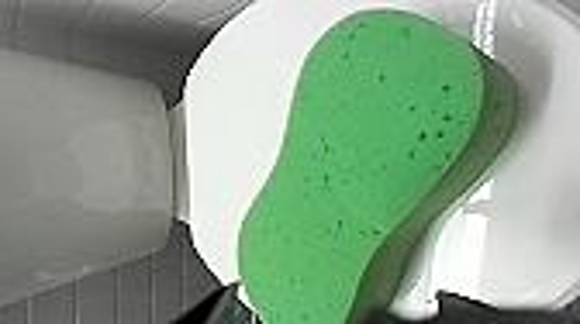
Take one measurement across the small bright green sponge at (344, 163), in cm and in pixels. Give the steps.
Physical size ≈ 21.6 cm
Endpoints: (253, 300), (437, 25)
Apparent size = √((437 − 253)² + (300 − 25)²) = 331 px
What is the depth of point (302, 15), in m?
0.275
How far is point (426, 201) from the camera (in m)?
0.161
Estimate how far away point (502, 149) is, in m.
0.171
